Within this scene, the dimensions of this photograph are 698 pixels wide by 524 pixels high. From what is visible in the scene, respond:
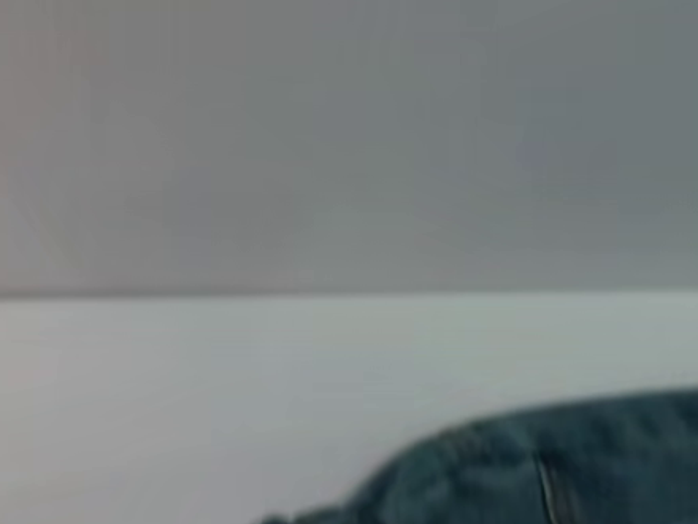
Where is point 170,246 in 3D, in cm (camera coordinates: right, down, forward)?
(-7.5, -0.6, 40.2)

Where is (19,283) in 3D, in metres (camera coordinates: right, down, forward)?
(-0.138, 0.009, 0.401)

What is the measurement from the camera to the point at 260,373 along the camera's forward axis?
0.39 meters

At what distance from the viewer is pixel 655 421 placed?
0.40 meters

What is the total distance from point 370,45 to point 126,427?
169mm

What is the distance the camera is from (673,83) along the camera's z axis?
39.7 centimetres

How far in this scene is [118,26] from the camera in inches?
12.97

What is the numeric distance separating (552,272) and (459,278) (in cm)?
4.6

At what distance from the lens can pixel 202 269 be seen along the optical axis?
16.30 inches

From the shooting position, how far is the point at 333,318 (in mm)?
416

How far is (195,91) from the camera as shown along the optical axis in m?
0.35

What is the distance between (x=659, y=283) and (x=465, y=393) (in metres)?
0.13

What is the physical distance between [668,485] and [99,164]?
0.25 m

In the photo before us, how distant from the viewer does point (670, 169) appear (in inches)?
16.93

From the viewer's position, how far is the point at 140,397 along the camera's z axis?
0.37 meters

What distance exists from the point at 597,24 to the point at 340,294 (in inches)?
6.12

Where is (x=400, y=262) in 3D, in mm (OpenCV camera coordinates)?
(23, 0, 433)

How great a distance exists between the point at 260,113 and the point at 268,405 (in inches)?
4.47
